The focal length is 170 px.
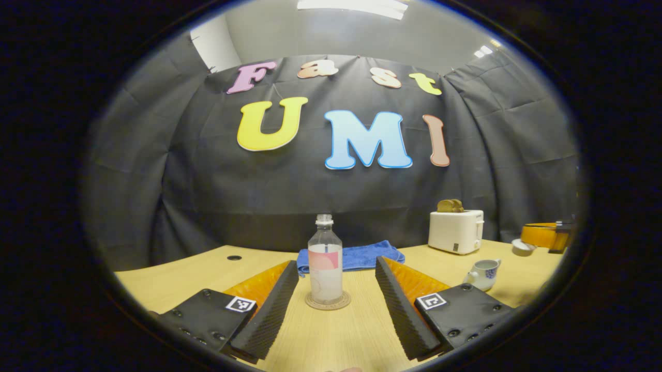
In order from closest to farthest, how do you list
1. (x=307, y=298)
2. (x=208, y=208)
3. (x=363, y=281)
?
(x=307, y=298) < (x=363, y=281) < (x=208, y=208)

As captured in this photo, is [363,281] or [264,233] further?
[264,233]

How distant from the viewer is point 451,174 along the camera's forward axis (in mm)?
670

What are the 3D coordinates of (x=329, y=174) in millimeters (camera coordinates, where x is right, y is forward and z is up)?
(-14, 643, 58)

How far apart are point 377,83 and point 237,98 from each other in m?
0.812

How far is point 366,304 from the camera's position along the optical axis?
0.245 metres

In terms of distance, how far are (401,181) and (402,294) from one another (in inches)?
24.89

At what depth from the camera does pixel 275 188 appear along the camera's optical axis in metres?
0.629

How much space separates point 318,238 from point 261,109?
766 mm

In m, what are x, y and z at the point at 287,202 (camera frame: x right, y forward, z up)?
(-0.175, 0.622, -0.065)

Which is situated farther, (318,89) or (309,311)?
(318,89)

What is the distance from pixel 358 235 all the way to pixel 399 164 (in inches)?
14.67

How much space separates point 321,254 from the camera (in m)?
0.260

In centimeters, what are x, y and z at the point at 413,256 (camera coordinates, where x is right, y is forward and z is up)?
(29.7, 51.0, -28.7)

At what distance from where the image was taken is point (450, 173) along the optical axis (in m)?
0.670

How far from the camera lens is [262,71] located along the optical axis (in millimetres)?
762

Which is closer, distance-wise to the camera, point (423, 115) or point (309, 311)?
point (309, 311)

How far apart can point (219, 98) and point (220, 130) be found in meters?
0.332

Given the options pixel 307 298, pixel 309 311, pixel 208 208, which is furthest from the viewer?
pixel 208 208

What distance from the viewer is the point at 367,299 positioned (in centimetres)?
26.3

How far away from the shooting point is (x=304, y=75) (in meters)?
0.755

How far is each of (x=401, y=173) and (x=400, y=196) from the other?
112 mm

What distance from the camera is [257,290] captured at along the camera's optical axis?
0.082 metres
